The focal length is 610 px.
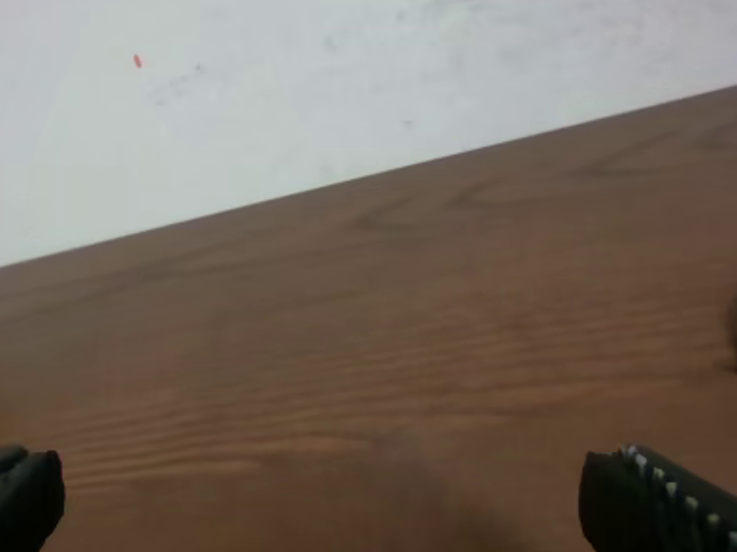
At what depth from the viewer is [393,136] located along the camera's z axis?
0.60 meters

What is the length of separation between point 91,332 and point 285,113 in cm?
26.7

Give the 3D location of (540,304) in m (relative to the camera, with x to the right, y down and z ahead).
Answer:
(0.105, 0.017, 0.388)

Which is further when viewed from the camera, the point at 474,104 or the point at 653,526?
the point at 474,104

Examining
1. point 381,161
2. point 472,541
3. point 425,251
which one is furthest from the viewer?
point 381,161

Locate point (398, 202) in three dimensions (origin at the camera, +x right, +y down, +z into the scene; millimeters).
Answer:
(26, -66, 552)

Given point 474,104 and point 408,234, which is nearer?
point 408,234

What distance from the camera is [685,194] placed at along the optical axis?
457 mm

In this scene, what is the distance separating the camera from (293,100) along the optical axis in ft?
1.89

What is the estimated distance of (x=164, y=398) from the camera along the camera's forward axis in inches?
15.41

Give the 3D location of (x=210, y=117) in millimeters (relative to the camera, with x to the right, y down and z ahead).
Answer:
(-153, -152, 577)

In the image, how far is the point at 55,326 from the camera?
1.657 feet

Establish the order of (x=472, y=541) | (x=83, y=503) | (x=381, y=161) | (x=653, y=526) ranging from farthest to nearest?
(x=381, y=161)
(x=83, y=503)
(x=472, y=541)
(x=653, y=526)

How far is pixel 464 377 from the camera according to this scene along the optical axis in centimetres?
35.0

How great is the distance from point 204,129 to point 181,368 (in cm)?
26.7

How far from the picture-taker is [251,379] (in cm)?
38.9

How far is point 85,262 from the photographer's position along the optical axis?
0.60 m

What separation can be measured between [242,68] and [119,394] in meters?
0.32

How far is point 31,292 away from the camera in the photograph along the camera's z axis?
570mm

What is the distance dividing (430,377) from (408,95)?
0.32 meters

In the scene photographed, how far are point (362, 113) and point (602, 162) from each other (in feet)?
0.72

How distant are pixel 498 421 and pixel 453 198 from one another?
258mm

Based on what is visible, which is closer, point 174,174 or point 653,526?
point 653,526
